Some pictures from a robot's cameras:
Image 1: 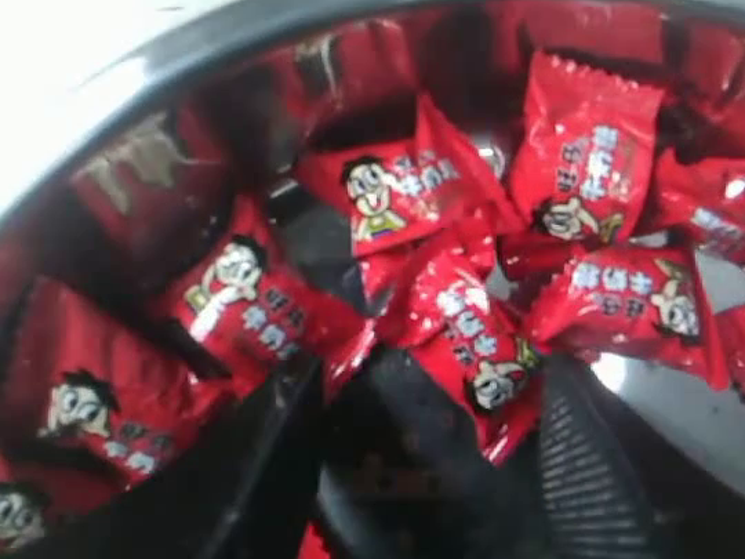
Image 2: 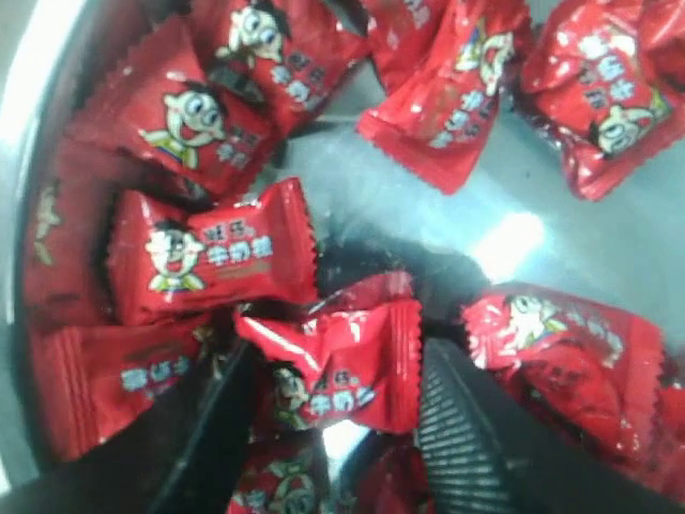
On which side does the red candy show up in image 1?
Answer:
right
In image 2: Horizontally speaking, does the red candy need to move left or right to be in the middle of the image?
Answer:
right
